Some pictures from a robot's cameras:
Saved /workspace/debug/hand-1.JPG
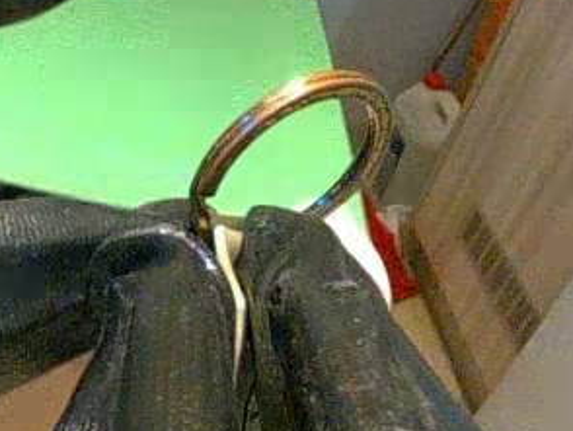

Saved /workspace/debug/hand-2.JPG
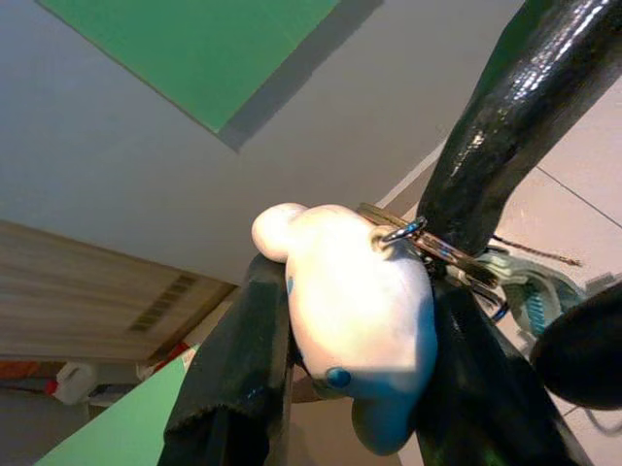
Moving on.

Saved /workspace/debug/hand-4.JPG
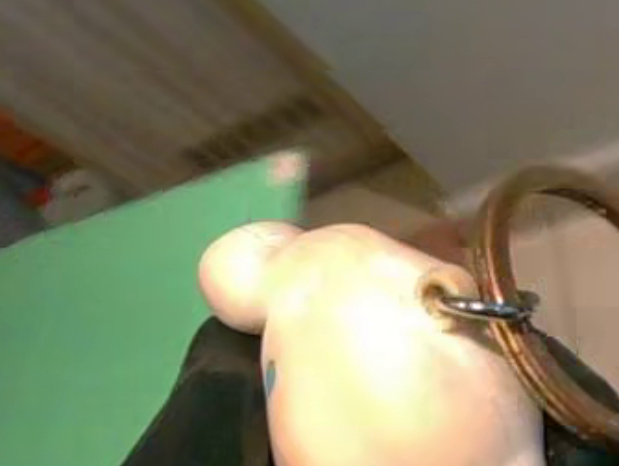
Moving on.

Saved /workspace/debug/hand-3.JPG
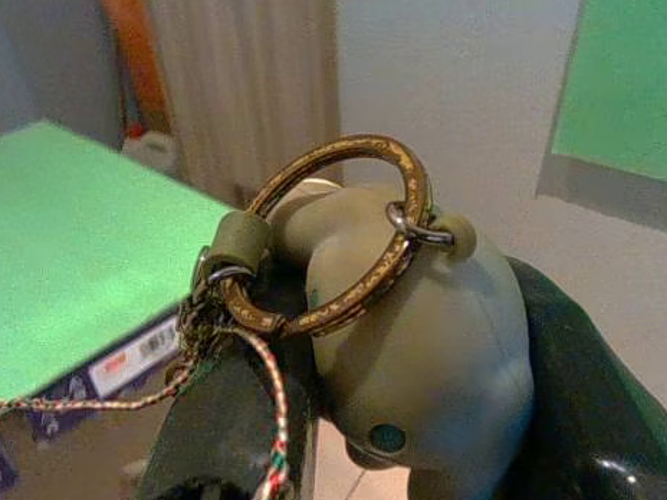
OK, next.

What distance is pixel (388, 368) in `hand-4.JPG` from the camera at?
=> The camera is 0.063 m from pixel (388, 368) in `hand-4.JPG`.
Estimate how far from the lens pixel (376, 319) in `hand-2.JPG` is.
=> About 0.062 m from the camera.
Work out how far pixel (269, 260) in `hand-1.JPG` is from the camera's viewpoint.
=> 0.088 m.
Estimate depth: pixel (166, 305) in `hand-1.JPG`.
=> Around 0.077 m.
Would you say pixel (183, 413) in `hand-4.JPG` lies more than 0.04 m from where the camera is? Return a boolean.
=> true
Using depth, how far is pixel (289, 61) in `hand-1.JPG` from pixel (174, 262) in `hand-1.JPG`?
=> My estimate is 0.735 m.
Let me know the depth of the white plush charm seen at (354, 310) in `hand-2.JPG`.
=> Depth: 0.063 m.
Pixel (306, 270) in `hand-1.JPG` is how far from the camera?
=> Depth: 0.081 m.
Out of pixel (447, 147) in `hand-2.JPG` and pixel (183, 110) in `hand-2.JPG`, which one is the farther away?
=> Pixel (183, 110) in `hand-2.JPG`, by depth.
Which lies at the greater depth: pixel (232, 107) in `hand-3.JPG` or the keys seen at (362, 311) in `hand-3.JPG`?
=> The farther one is pixel (232, 107) in `hand-3.JPG`.
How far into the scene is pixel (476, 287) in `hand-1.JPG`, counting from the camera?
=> 1.181 m.
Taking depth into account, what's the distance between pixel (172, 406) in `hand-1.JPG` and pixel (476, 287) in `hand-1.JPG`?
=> About 1.154 m.
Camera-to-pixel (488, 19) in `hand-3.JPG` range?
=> Around 0.606 m.
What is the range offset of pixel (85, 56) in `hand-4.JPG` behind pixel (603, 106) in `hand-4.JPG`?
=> My estimate is 0.149 m.
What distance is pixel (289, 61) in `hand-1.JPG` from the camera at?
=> It's roughly 0.803 m from the lens.
